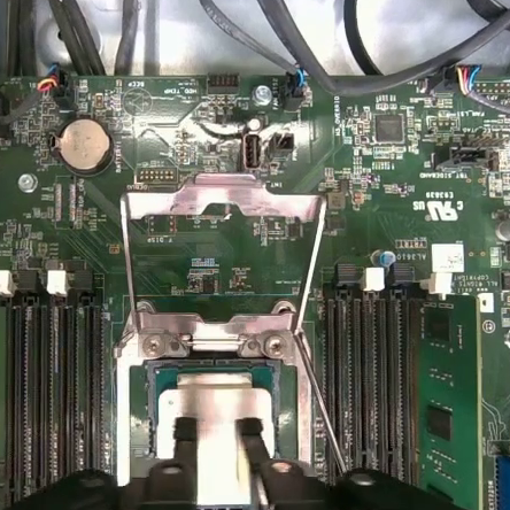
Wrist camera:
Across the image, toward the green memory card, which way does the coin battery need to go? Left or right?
right
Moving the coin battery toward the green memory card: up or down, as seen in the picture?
down
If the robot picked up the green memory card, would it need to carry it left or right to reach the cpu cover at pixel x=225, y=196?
left
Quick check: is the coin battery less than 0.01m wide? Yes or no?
no
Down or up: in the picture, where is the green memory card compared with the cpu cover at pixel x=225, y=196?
down
